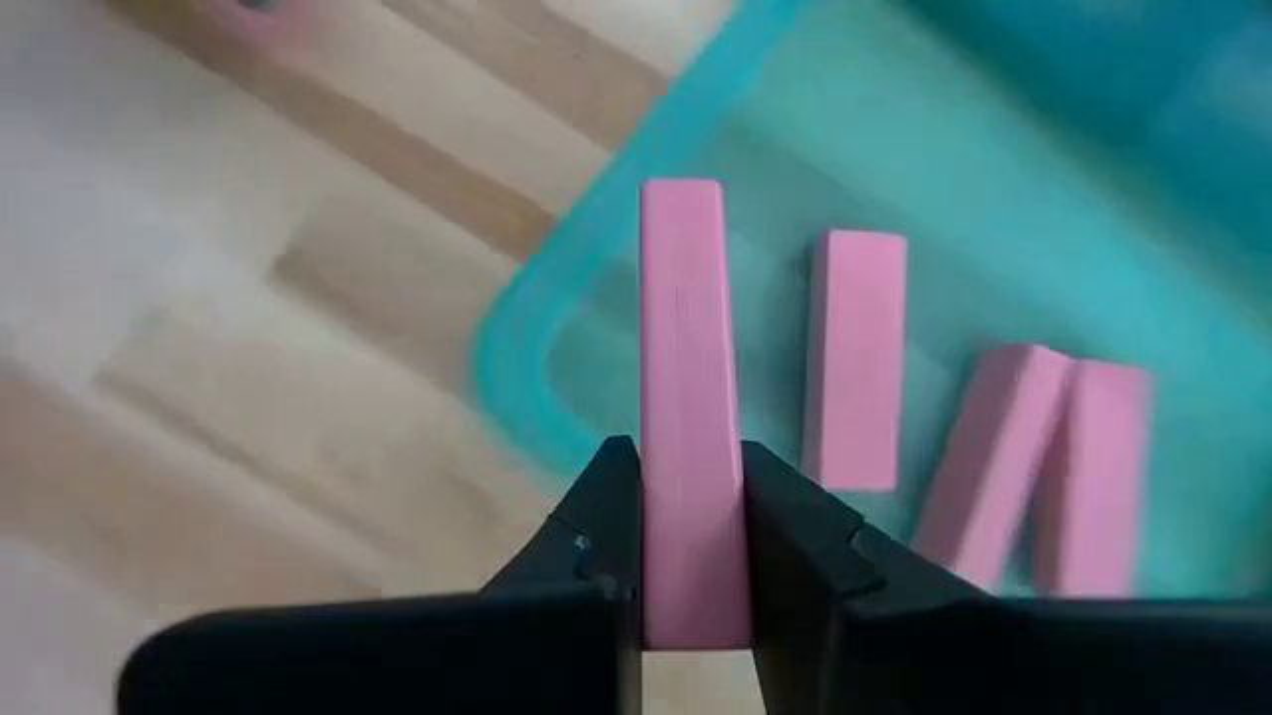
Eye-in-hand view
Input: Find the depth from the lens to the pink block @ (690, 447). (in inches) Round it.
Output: 4 inches.
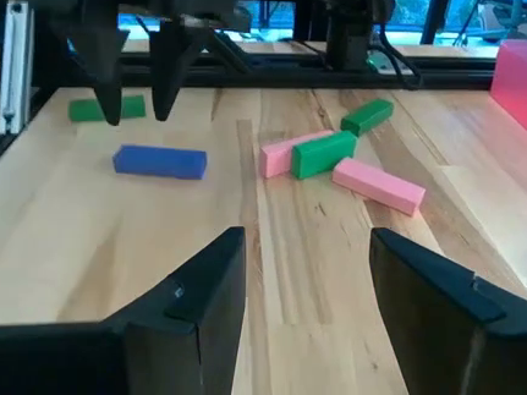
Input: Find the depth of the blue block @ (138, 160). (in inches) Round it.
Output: 13 inches.
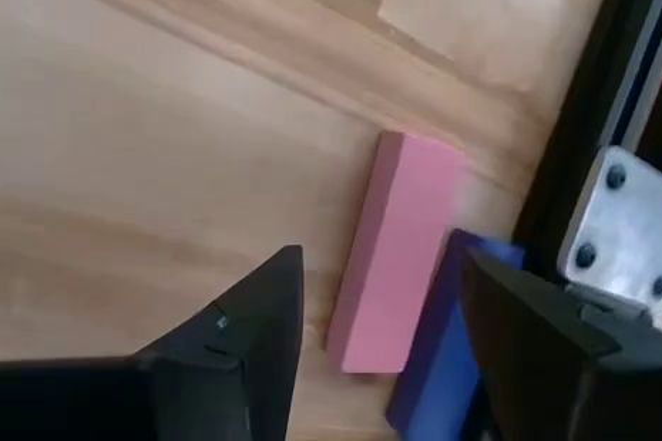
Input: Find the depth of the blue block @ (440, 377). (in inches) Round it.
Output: 7 inches.
